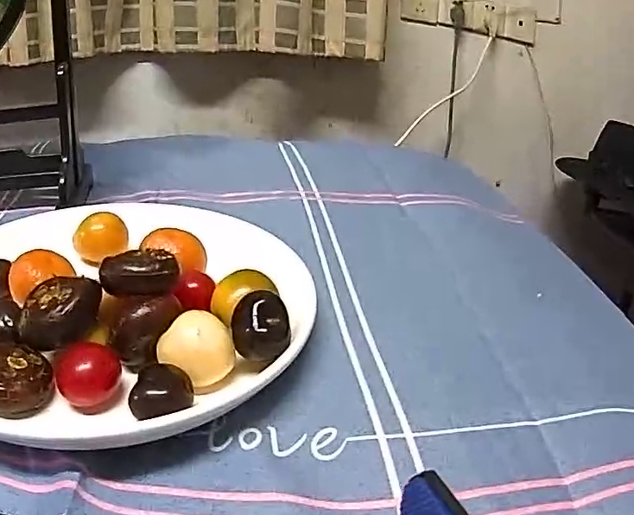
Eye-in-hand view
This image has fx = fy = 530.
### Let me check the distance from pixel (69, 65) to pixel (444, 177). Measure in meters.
Close to 0.404 meters.

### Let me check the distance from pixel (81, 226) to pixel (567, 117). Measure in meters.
Close to 1.227 meters.

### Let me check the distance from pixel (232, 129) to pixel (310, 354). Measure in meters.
Close to 0.907 meters.

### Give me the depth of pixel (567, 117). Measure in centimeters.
That's 121.1 centimeters.

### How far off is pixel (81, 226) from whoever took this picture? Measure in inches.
14.1 inches from the camera.

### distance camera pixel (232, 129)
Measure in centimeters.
The camera is 112.2 centimeters from pixel (232, 129).

